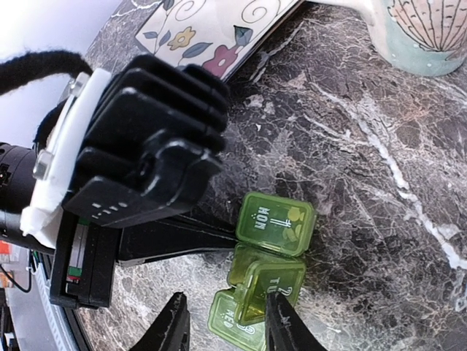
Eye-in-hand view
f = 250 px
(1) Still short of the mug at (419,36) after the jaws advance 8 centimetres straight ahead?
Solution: No
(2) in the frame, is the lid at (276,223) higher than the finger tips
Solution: Yes
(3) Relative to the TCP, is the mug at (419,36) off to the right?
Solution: Yes
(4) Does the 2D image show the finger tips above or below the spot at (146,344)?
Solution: Above
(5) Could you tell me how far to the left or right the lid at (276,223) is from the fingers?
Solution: Right by 2.5 centimetres
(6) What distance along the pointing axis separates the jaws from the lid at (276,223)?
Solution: 4.2 centimetres
